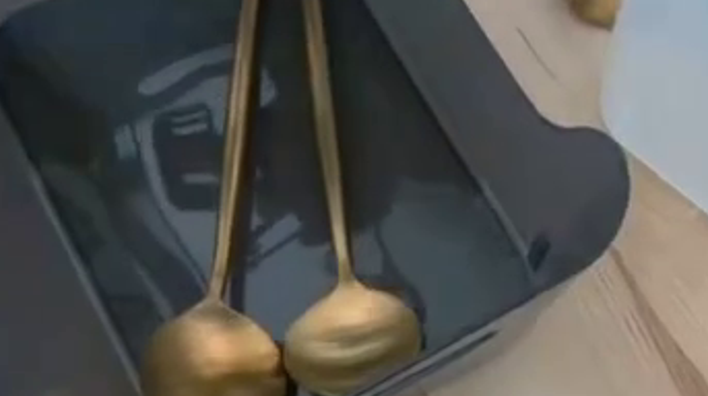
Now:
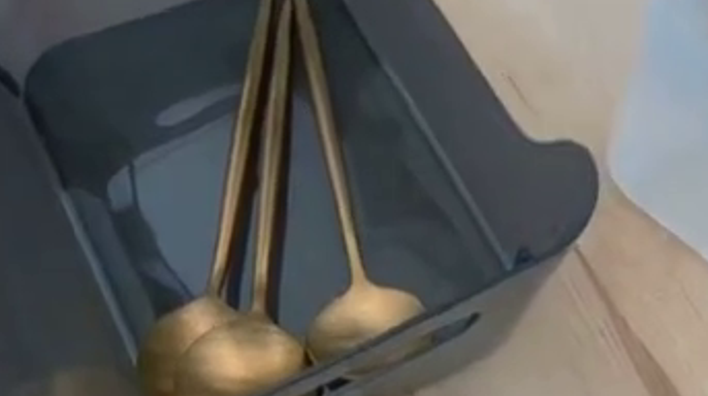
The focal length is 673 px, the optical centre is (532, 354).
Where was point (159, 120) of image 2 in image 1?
[141, 89]
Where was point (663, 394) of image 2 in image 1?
[692, 386]
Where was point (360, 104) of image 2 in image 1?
[358, 68]
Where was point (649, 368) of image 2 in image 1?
[677, 358]
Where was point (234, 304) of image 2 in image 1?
[238, 306]
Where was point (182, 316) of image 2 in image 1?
[184, 323]
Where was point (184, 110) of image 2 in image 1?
[166, 81]
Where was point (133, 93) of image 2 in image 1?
[108, 64]
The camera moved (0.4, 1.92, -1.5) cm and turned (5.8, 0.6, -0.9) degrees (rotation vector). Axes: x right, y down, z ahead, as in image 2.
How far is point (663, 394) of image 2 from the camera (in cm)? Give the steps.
In image 1: (692, 386)
Lens distortion: small
Corrected for the turn = (692, 386) rotated by (-5.8, -0.6, 0.9) degrees = (685, 457)
Parallax in y = 457 - 394 = 63 px
Pixels from centre = 457 - 354 = 103 px
Depth = (focal length * move down - pixels from centre * move ahead) / parallax = (673 * 1.92 - 103 * (-1.5)) / 63 = (1292.16 - (-154.5)) / 63 = 1446.66 / 63 = 23.0 cm
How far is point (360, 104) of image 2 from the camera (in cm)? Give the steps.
In image 1: (358, 68)
Lens distortion: small
Corrected for the turn = (358, 68) rotated by (-5.8, -0.6, 0.9) degrees = (361, 142)
Parallax in y = 142 - 104 = 38 px
Pixels from centre = 142 - 354 = -212 px
Depth = (focal length * move down - pixels from centre * move ahead) / parallax = (673 * 1.92 - (-212) * (-1.5)) / 38 = (1292.16 - 318) / 38 = 974.16 / 38 = 25.6 cm
